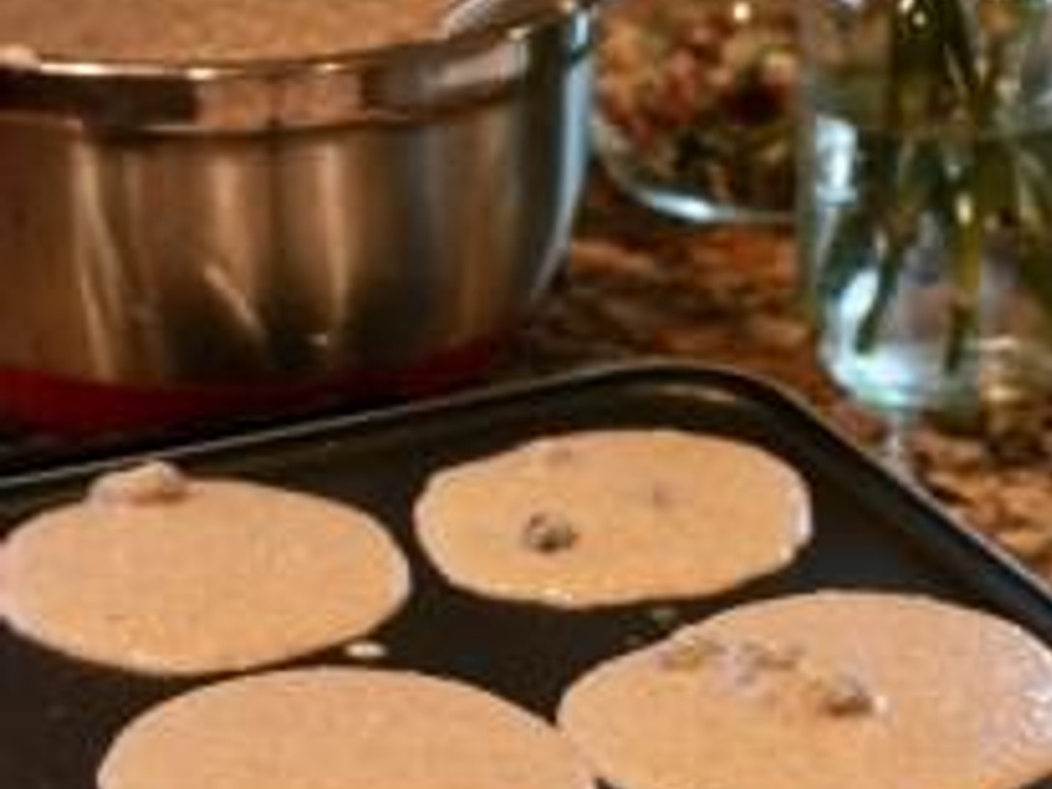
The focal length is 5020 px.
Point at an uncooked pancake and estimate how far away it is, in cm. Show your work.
Position in the image: (614, 516)
Edges: (418, 528), (807, 509)
Size in the image = sqrt((807 - 418)**2 + (528 - 509)**2) = 389 px
Real size ~ 11.3 cm
Distance from the camera = focal length * real size / size in the image = 5020 * 11.3 / 389 = 145.8 cm
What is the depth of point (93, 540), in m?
1.436
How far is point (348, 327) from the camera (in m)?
1.493
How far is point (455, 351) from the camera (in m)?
1.525
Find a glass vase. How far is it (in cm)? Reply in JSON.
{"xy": [953, 142], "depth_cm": 150.9}
